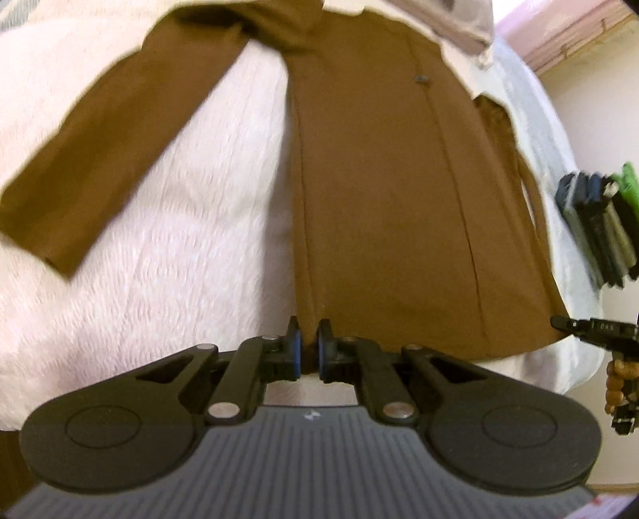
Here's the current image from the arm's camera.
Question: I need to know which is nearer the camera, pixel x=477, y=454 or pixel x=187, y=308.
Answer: Pixel x=477, y=454.

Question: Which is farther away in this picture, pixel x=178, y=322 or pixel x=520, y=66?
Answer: Pixel x=520, y=66.

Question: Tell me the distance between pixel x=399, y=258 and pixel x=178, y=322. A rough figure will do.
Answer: About 17 centimetres.

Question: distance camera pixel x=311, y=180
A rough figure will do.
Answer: About 22 centimetres.

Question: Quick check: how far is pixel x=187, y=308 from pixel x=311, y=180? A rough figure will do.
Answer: About 13 centimetres.

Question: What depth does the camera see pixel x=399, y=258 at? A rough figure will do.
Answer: About 22 centimetres.

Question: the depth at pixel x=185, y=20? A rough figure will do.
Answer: About 23 centimetres.

